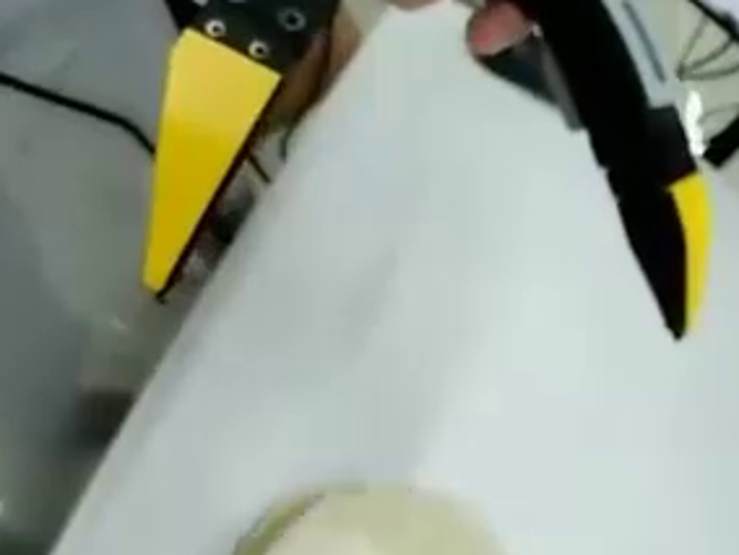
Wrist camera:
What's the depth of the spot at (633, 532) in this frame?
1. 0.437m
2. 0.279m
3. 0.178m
2
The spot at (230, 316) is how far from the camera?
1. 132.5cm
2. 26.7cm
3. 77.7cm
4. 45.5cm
2
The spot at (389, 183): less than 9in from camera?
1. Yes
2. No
2
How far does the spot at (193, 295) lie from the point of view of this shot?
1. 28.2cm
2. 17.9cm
1
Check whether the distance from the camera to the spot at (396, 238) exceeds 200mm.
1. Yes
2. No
1
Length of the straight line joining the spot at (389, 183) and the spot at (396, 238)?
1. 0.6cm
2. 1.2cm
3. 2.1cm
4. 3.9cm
4
